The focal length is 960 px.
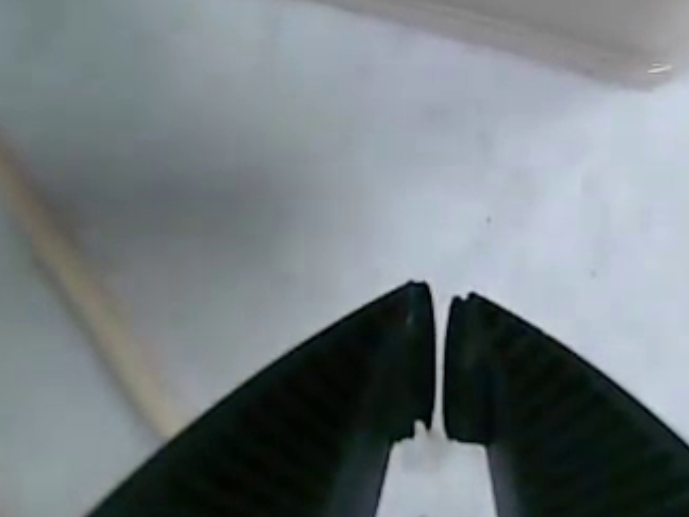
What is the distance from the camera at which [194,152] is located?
220mm

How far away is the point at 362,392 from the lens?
117 millimetres

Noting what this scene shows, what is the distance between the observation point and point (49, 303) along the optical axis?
21.7cm

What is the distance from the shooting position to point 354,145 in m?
0.22

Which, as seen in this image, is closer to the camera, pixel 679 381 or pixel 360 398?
pixel 360 398

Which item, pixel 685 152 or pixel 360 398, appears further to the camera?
pixel 685 152

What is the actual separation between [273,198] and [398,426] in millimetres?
98

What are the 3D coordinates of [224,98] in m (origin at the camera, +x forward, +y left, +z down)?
(0.222, 0.027, -0.036)

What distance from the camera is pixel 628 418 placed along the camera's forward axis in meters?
0.11

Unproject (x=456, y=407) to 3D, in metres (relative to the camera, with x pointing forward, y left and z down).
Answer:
(0.134, -0.015, 0.021)

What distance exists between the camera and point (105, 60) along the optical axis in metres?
0.23

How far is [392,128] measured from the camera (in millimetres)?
216

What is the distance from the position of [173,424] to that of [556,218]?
9.1cm

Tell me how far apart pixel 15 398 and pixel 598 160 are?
0.13 metres

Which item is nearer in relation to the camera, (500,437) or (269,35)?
(500,437)

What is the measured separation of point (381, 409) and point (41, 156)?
0.13 metres

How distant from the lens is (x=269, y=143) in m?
0.22

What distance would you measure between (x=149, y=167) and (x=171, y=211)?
0.01m

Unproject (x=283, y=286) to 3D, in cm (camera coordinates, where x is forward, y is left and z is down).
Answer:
(21.2, 1.3, 0.6)

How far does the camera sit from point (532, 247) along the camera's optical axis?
0.21 metres

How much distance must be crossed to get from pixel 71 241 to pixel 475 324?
0.377ft
